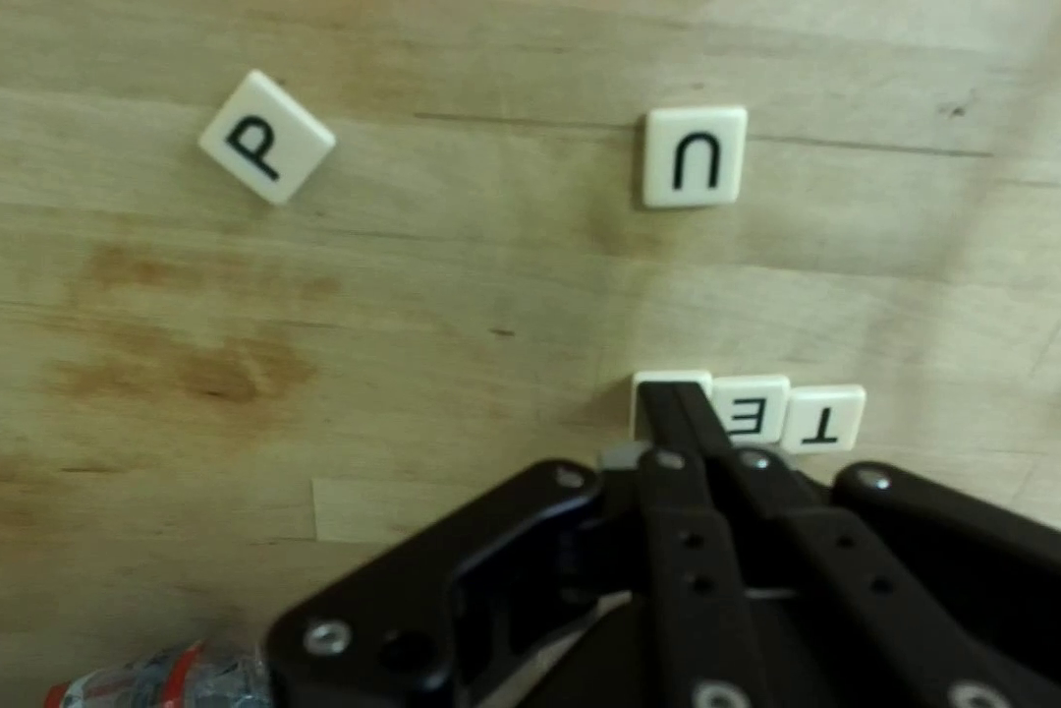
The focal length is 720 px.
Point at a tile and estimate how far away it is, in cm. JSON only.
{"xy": [266, 139], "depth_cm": 13.5}
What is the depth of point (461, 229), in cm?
15.1
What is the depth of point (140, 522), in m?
0.196
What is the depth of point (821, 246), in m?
0.155
